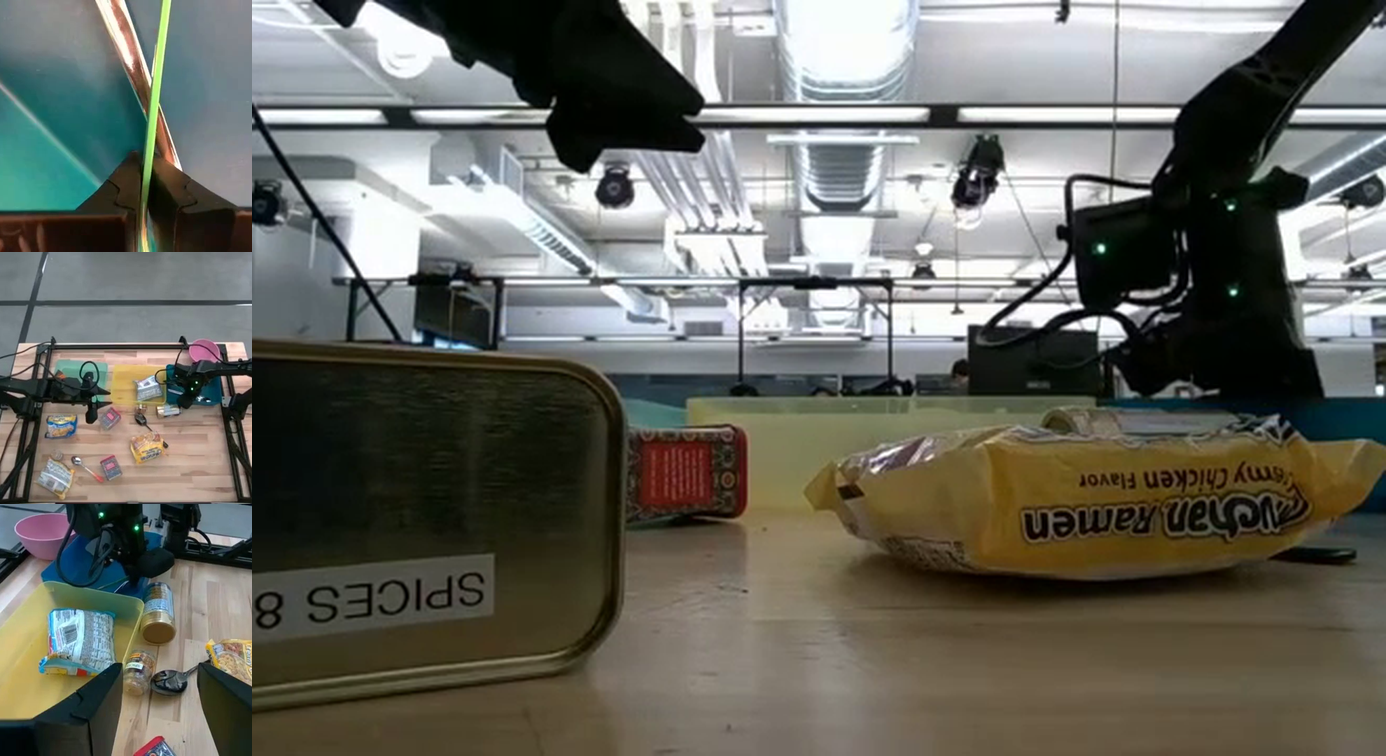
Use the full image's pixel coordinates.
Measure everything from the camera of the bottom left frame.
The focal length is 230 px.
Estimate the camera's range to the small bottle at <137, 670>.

31.5 centimeters.

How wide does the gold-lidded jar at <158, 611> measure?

5.2 centimeters.

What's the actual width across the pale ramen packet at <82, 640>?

9.7 centimeters.

